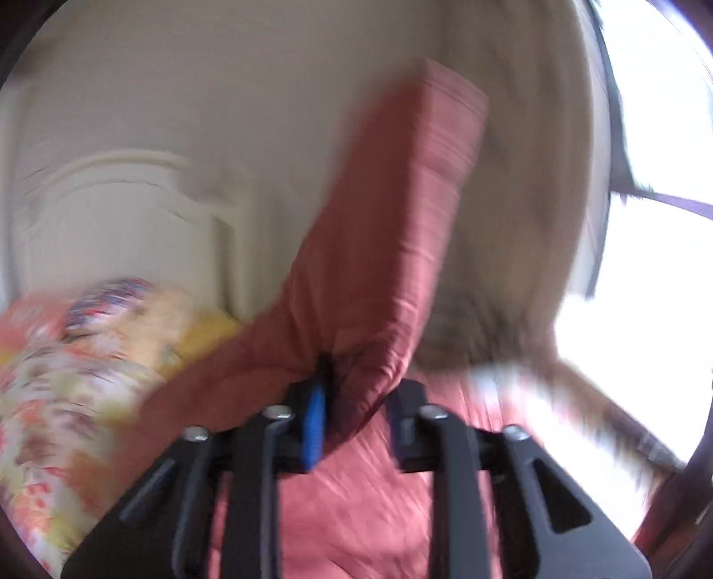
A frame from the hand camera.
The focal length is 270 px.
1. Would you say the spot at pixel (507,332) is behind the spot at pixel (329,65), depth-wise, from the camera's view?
no
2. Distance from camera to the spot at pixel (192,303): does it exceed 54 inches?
no
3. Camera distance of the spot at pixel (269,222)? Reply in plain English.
40.5 inches or so.
